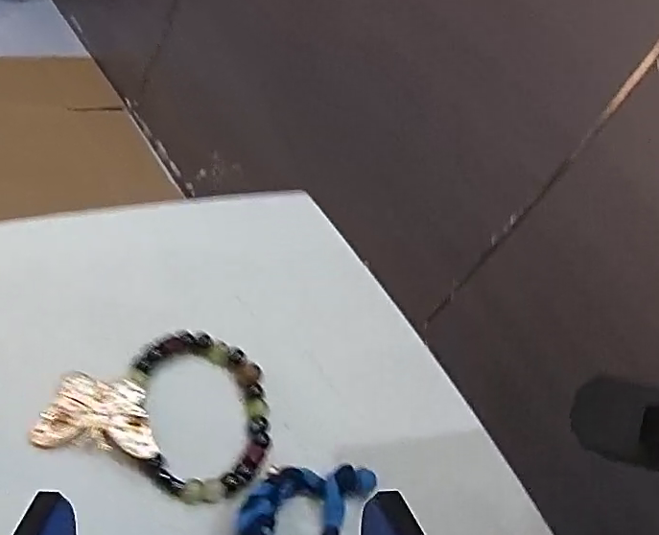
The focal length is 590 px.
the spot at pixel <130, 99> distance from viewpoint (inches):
45
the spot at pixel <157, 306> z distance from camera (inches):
9
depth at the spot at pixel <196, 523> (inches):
7
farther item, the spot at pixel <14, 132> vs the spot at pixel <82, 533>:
spot at pixel <14, 132>
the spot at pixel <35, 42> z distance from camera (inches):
47
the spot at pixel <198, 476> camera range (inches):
7
